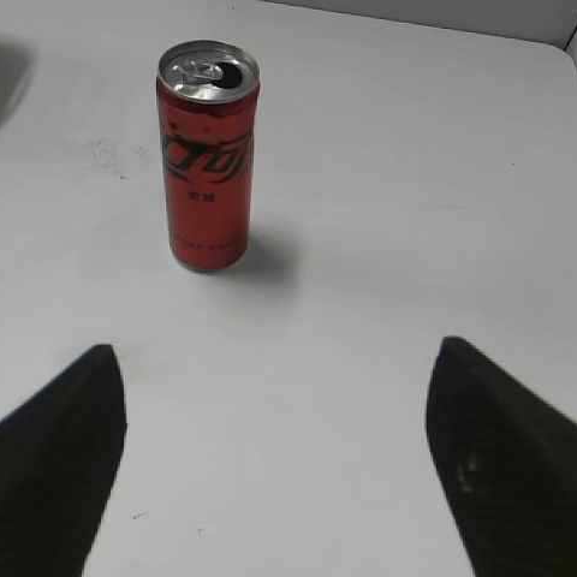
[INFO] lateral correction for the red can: left
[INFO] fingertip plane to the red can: 21.3 centimetres
